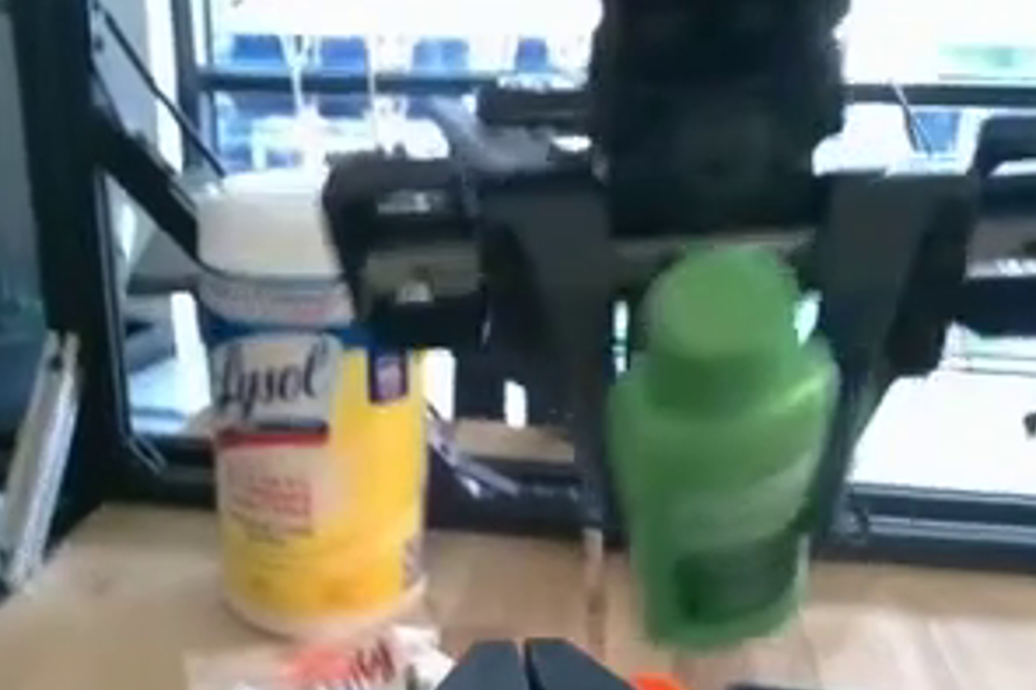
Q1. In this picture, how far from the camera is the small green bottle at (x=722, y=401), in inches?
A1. 7.1in

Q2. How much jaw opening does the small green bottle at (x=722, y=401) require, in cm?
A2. 3.6cm

